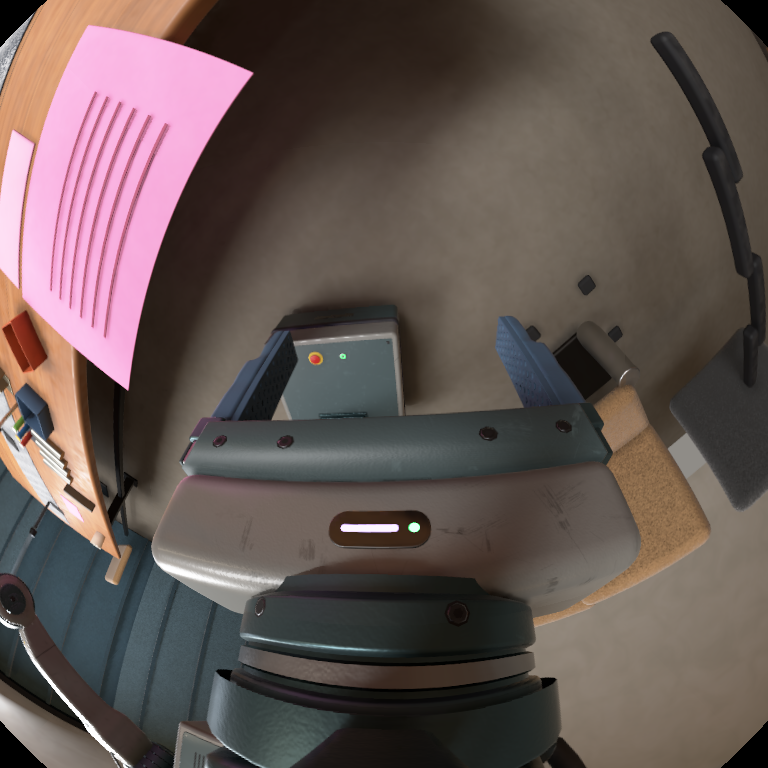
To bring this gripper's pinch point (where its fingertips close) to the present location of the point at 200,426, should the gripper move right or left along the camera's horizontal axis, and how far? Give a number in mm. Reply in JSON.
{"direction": "left", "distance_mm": 71}

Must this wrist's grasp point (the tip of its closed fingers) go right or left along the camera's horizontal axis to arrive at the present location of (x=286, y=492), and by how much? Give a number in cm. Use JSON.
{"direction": "left", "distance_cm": 2.6}

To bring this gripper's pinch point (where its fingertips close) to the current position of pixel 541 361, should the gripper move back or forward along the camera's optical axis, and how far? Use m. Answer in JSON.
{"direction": "back", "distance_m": 0.048}

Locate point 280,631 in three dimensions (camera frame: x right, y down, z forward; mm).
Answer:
(-15, 37, 34)

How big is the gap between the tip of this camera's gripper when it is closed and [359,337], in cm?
76.9

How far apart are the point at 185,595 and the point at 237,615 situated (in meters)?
0.797

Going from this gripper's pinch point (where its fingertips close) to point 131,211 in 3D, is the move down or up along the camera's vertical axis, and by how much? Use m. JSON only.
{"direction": "up", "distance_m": 0.197}

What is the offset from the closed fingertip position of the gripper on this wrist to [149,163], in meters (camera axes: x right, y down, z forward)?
(-0.285, -0.238, 0.061)

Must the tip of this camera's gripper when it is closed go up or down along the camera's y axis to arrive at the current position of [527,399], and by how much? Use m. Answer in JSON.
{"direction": "down", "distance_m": 0.031}

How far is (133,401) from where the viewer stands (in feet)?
4.880

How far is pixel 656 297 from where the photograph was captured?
0.992 m

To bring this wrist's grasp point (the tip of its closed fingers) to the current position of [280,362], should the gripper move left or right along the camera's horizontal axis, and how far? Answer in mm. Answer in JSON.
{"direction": "left", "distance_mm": 57}

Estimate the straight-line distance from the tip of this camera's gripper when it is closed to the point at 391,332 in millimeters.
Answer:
759

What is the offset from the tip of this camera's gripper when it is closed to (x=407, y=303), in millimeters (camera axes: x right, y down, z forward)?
(82, -274, 953)

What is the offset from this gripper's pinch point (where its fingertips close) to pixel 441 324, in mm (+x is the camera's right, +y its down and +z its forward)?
(217, -205, 999)

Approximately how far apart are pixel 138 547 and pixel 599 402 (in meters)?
5.185

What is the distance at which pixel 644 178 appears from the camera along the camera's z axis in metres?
0.698

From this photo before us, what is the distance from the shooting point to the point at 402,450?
6.9 centimetres

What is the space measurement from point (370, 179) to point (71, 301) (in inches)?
35.08

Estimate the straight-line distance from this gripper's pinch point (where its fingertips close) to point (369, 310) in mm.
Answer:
926
